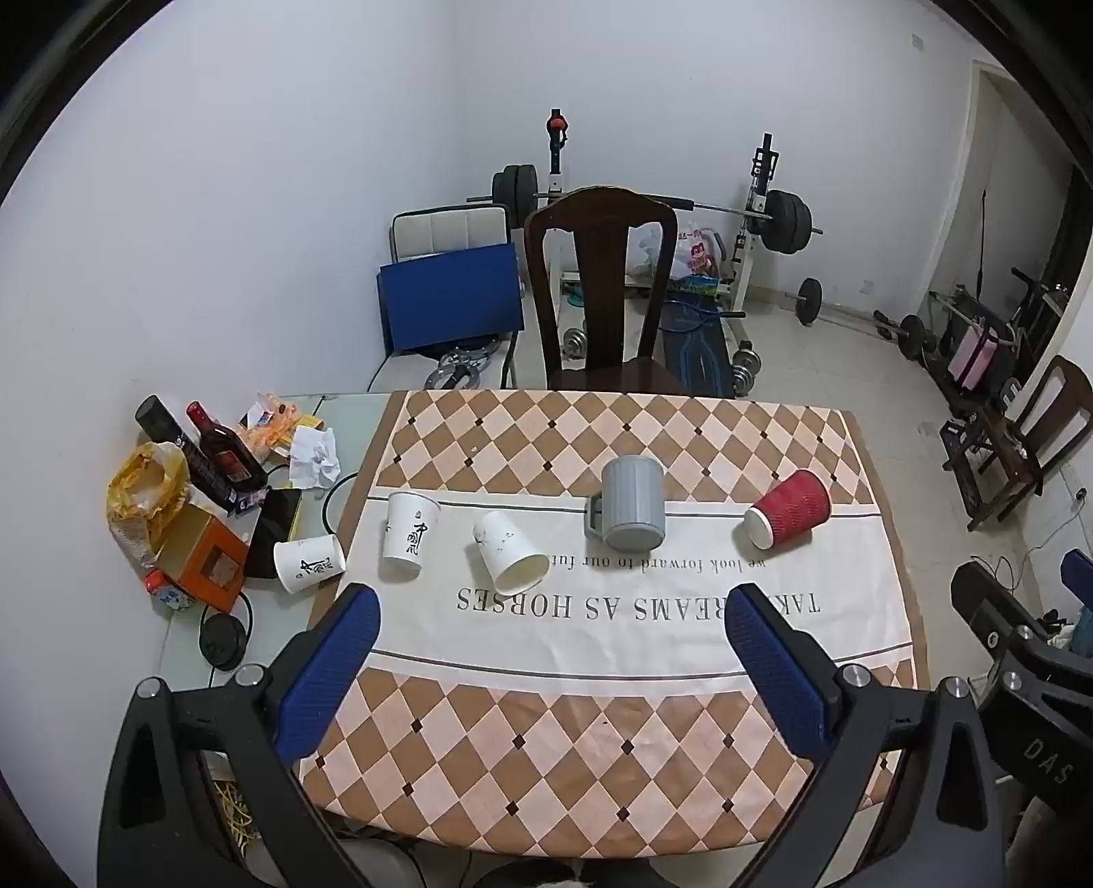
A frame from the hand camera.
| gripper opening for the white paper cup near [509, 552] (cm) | 6.0 |
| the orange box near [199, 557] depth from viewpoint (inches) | 16.3 |
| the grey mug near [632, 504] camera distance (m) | 0.491 |
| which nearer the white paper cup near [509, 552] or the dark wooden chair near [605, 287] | white paper cup |
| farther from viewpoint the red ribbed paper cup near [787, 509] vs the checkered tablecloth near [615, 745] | red ribbed paper cup |
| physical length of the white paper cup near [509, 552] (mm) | 106 |
